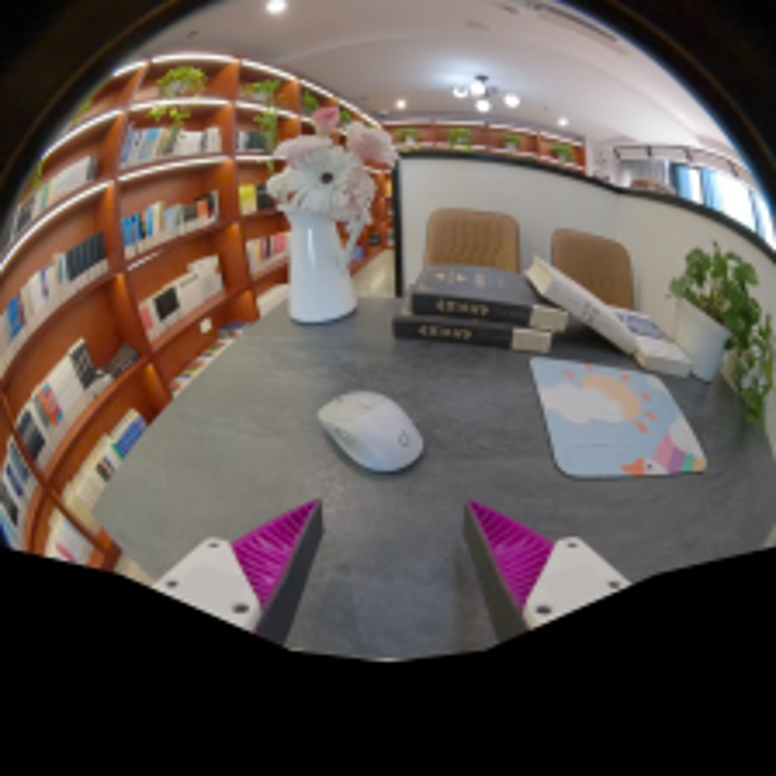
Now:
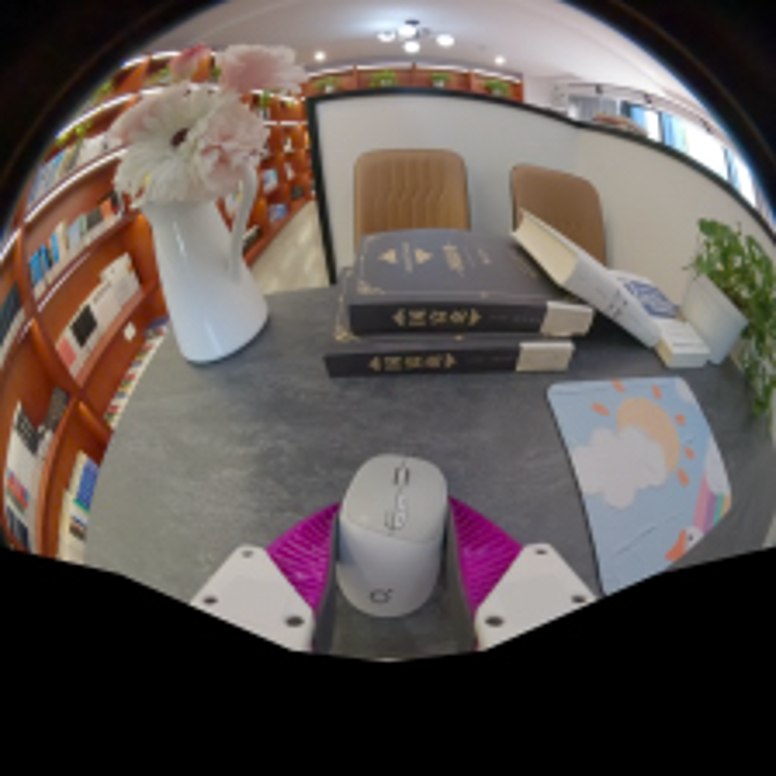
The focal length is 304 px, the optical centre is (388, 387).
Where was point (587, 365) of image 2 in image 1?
[566, 354]
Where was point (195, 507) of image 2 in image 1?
[291, 383]
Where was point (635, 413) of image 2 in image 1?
[599, 382]
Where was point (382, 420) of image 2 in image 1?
[421, 357]
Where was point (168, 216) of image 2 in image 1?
[306, 222]
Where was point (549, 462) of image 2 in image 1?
[521, 389]
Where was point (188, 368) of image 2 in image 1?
[294, 325]
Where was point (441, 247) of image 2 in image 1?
[474, 274]
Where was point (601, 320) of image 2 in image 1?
[590, 335]
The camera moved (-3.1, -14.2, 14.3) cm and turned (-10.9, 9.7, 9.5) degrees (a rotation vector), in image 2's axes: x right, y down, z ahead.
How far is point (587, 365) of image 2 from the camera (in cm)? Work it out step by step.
In image 1: (566, 354)
Lens distortion: too large to triangulate
Depth ~ 27.3 cm
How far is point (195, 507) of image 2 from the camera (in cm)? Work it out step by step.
In image 1: (291, 383)
Lens distortion: too large to triangulate
Depth ~ 19.0 cm
